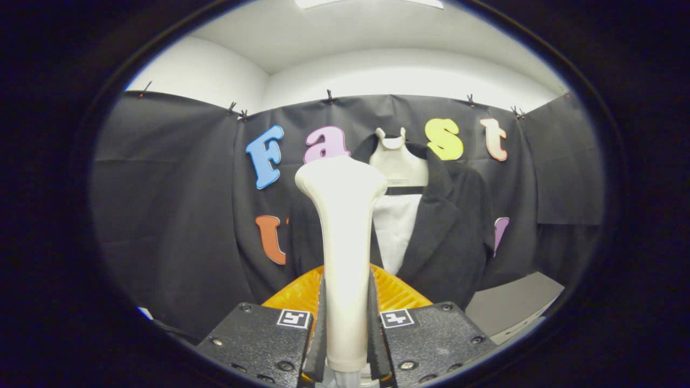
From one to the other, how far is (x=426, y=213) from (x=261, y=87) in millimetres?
1831

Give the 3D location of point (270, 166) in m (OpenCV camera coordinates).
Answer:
(-0.403, -0.174, 0.804)

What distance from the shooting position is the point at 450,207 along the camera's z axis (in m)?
0.259

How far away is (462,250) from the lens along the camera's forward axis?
25.0cm

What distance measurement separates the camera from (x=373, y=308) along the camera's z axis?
0.074 meters

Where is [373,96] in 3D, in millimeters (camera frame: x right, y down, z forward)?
(127, -609, 770)

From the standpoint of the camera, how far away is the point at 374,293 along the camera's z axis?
0.299 feet

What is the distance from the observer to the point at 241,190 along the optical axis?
2.610 feet

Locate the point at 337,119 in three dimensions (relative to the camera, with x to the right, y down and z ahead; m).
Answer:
(-0.064, -0.448, 0.802)

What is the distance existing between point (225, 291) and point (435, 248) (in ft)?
3.202

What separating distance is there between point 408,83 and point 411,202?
3.030 ft

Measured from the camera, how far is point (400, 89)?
0.755 metres

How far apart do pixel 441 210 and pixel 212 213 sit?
0.908 meters

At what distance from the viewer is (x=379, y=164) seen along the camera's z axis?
1.047 ft

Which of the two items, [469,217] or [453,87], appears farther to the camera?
[453,87]

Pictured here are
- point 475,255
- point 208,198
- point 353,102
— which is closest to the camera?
point 475,255

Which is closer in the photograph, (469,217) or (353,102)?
(469,217)

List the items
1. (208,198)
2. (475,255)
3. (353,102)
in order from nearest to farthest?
1. (475,255)
2. (208,198)
3. (353,102)

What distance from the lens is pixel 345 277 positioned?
10.4cm

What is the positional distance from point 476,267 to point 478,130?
32.27 inches

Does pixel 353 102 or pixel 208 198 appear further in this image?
pixel 353 102

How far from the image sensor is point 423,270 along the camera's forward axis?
25.0 centimetres

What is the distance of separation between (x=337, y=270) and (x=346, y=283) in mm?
12
